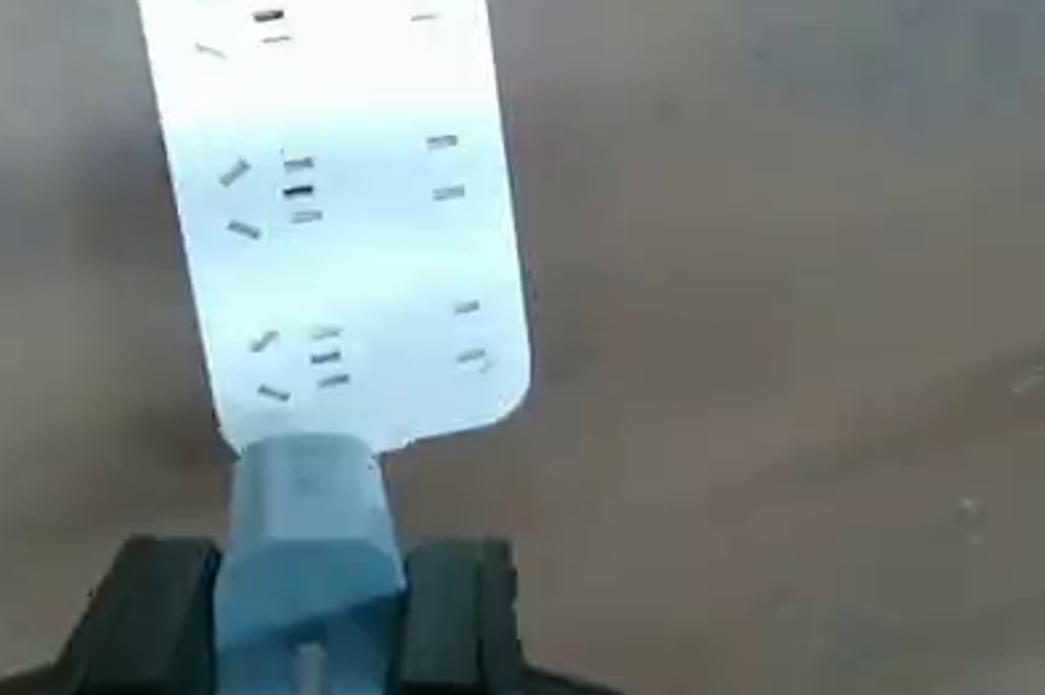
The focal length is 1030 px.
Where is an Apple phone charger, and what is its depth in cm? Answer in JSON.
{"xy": [308, 558], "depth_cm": 13.4}
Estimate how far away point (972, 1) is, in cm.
28.6
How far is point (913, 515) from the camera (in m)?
0.315
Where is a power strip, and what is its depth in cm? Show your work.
Position in the image: (308, 43)
Endpoints: (147, 47), (483, 3)
Apparent span = sqrt((483 - 147)**2 + (47 - 3)**2) = 339 px
Real span ~ 8.0 cm
Distance from the camera = focal length * real span / apparent span = 1030 * 8.0 / 339 = 24.3 cm
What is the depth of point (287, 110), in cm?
24.4
